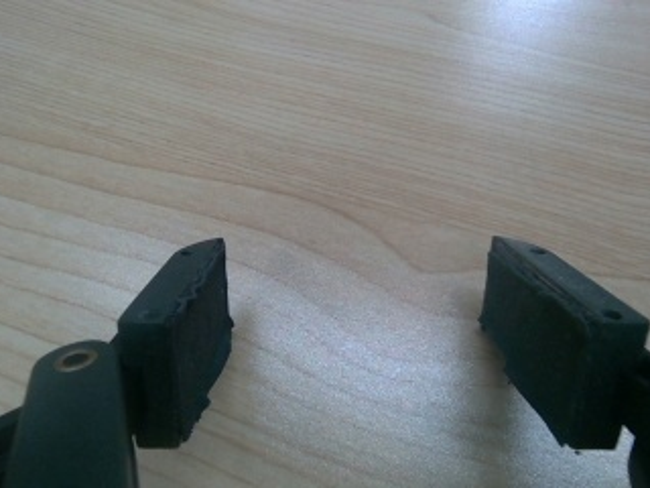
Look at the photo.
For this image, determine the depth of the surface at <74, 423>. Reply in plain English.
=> From the viewpoint of this photo, the surface at <74, 423> is 5.0 centimeters away.
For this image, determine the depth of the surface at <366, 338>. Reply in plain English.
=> From the viewpoint of this photo, the surface at <366, 338> is 10.7 centimeters away.
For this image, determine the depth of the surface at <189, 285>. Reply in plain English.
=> From the viewpoint of this photo, the surface at <189, 285> is 7.4 centimeters away.
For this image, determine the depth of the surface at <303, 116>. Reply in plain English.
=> From the viewpoint of this photo, the surface at <303, 116> is 14.6 centimeters away.
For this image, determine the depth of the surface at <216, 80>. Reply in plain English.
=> From the viewpoint of this photo, the surface at <216, 80> is 15.7 centimeters away.
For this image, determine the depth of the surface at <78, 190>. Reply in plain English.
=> From the viewpoint of this photo, the surface at <78, 190> is 13.4 centimeters away.
